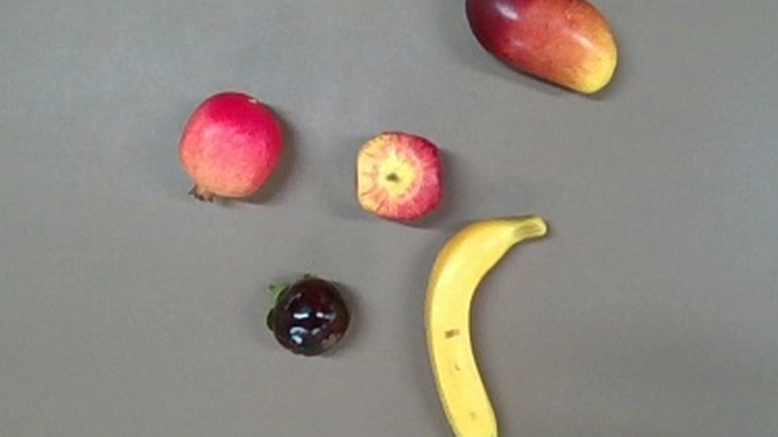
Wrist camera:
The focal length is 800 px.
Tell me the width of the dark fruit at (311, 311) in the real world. about 2.4 inches
